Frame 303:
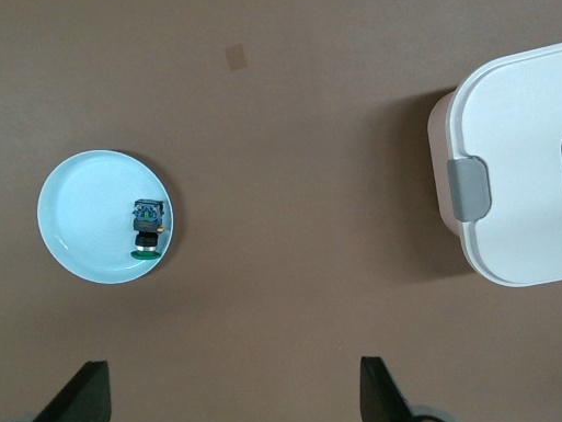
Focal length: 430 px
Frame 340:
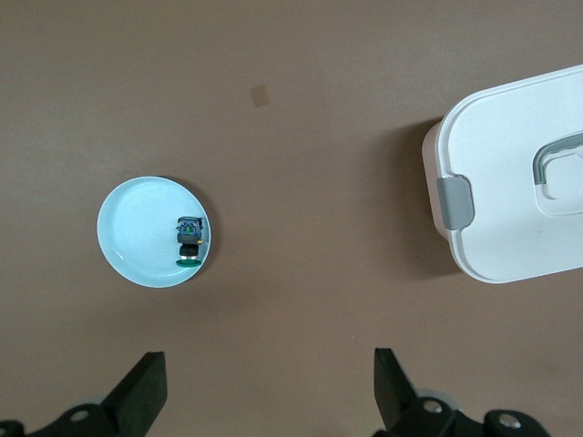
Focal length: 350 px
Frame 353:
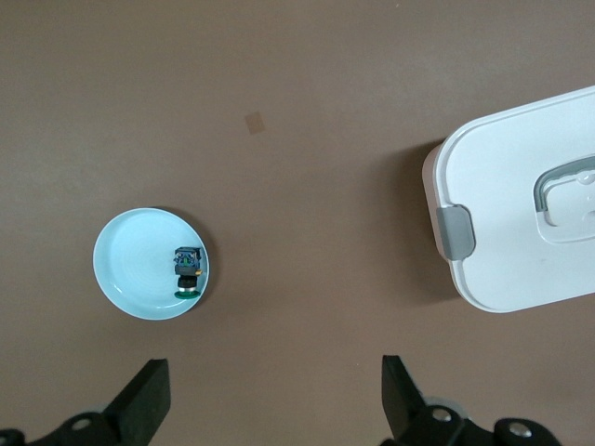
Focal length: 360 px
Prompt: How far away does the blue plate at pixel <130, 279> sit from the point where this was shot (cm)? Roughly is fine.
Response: 58 cm

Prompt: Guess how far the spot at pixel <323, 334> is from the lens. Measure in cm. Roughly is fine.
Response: 60 cm

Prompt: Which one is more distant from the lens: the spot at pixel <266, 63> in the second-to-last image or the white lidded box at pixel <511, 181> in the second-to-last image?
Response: the spot at pixel <266, 63> in the second-to-last image

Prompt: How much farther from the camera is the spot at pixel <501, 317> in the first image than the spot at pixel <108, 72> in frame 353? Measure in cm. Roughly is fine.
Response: 9 cm

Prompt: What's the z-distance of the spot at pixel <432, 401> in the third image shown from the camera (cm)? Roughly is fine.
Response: 62 cm

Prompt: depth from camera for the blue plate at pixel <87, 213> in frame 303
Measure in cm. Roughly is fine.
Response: 57 cm

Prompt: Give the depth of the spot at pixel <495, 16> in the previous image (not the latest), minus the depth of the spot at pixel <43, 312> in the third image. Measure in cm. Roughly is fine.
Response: -8 cm

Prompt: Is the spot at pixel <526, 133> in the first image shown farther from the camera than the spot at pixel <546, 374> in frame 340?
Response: no

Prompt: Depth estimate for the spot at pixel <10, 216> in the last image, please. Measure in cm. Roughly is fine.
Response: 57 cm

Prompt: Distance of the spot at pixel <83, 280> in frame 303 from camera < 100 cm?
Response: yes

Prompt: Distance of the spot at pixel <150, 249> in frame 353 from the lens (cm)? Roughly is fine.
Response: 58 cm

